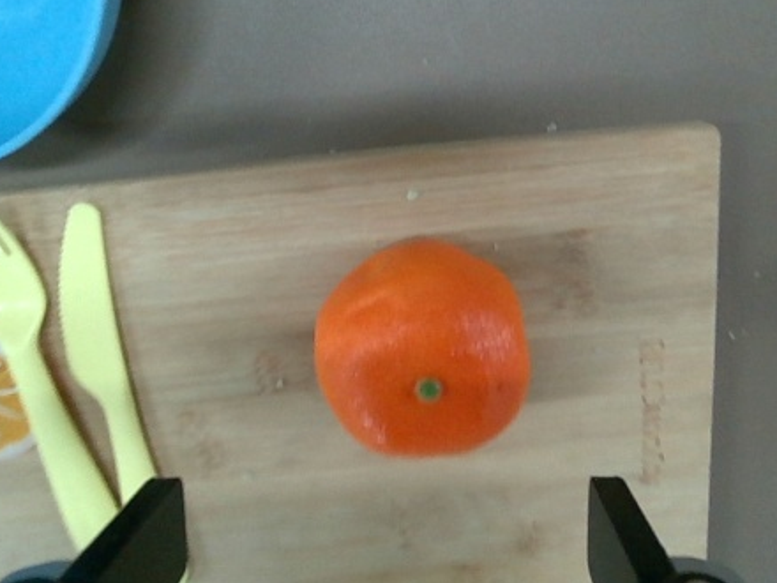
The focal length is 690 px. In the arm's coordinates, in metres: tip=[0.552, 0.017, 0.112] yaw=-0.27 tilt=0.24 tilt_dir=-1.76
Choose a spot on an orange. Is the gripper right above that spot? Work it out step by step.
Orange: pixel (422, 363)
Where the gripper would land: (394, 385)
Error right in the picture ≈ 0.010 m
Error up in the picture ≈ 0.007 m
Picture right, in the arm's axes = (cos(yaw), sin(yaw)) = (cos(-0.27), sin(-0.27)) = (0.964, -0.267)
Picture up, in the arm's axes = (-sin(yaw), cos(yaw)) = (0.267, 0.964)
Move = error right × picture right + error up × picture up = 0.010 × (0.964, -0.267) + 0.007 × (0.267, 0.964) = (0.012, 0.004) m
New position = tip + move = (0.552, 0.017) + (0.012, 0.004) = (0.564, 0.021) m
Distance to move = √(0.012² + 0.004²) = 0.013 m
Lined up (within 0.02 m)? 0.013 < 0.02, so yes
